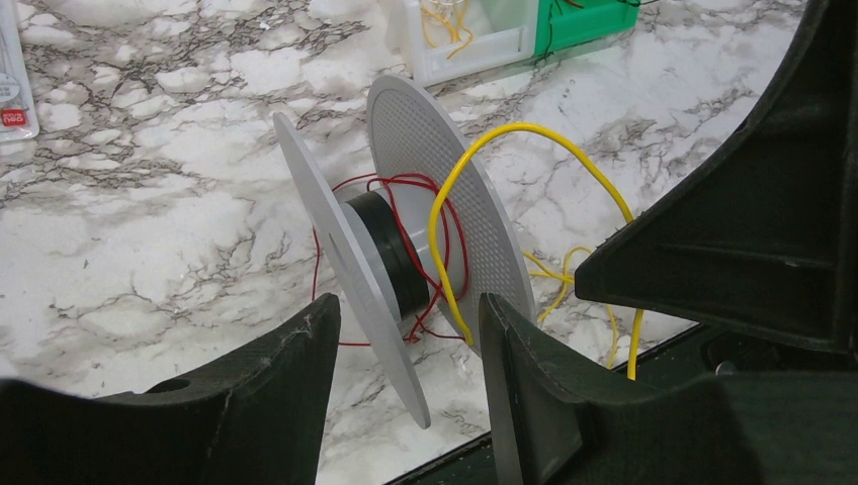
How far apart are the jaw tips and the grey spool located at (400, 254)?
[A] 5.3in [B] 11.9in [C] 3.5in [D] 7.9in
[C]
